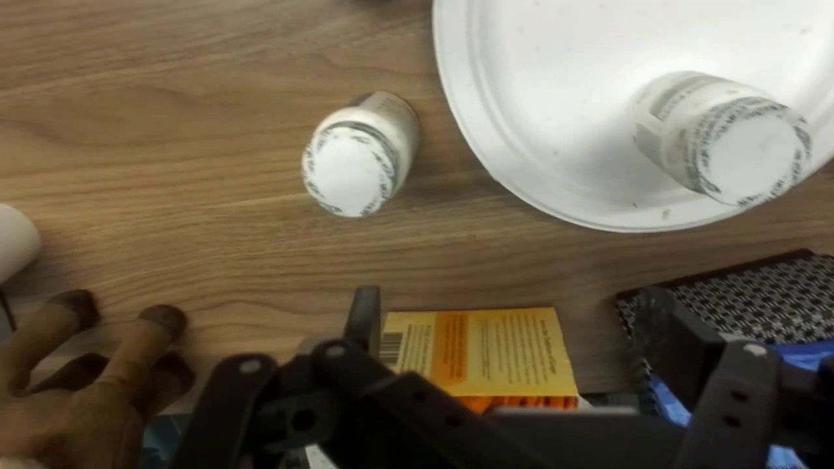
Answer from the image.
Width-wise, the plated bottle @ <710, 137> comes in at 48 millimetres.
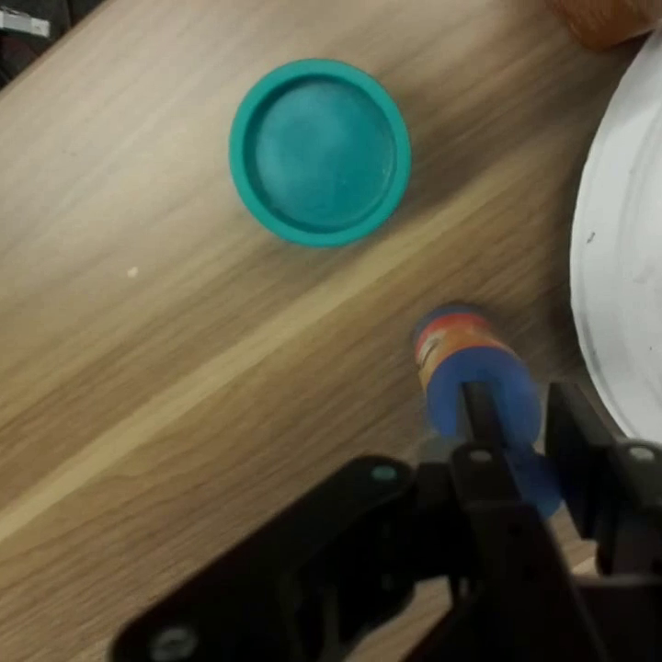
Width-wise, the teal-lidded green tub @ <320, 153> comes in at 50 millimetres.
